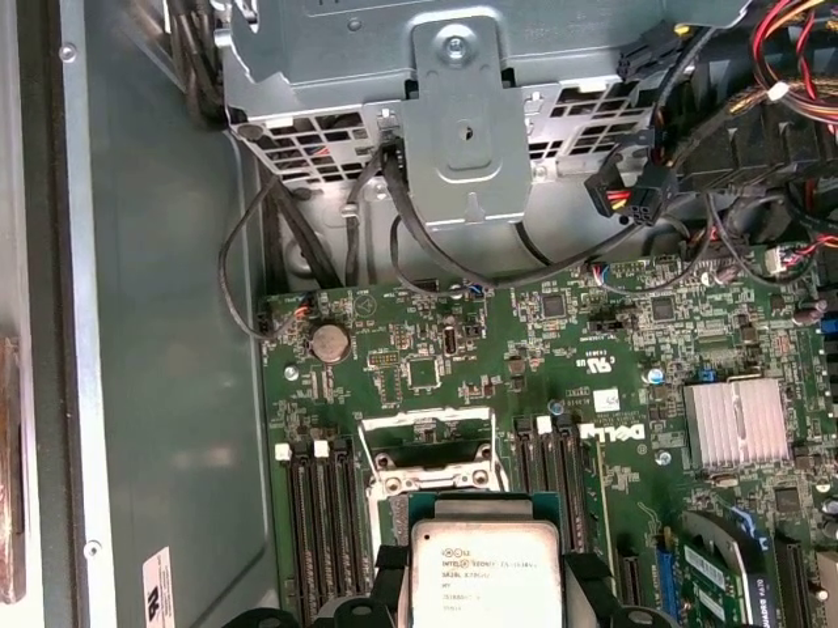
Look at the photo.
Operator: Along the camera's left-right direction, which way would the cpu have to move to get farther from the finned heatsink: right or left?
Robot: Left.
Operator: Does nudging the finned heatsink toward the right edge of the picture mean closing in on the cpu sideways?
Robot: No.
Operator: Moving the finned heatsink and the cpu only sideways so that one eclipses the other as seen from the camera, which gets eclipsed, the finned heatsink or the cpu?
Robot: The finned heatsink.
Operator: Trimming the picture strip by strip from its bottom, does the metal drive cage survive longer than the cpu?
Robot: Yes.
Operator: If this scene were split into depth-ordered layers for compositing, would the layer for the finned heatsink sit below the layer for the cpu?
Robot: Yes.
